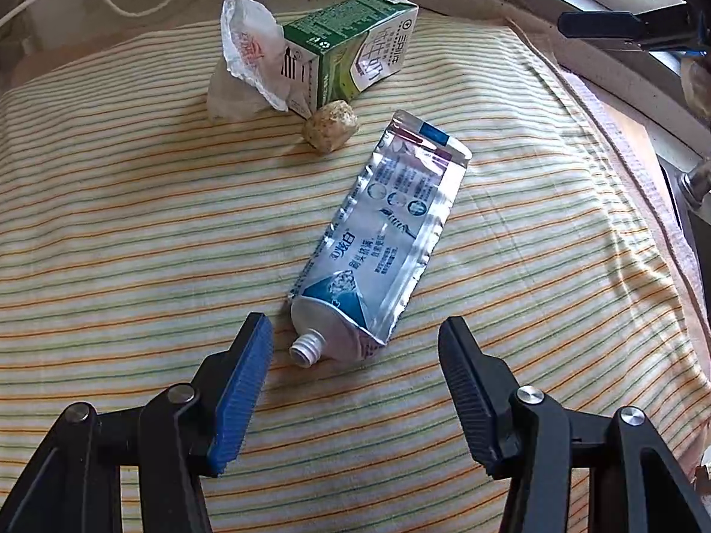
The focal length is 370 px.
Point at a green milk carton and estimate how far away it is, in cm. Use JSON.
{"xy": [352, 44], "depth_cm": 20.9}
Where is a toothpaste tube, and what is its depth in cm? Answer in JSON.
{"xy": [349, 295], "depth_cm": 16.9}
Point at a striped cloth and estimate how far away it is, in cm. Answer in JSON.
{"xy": [110, 236], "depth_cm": 18.1}
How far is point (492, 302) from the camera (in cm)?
18.6
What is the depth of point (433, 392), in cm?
15.9
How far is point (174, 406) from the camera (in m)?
0.068
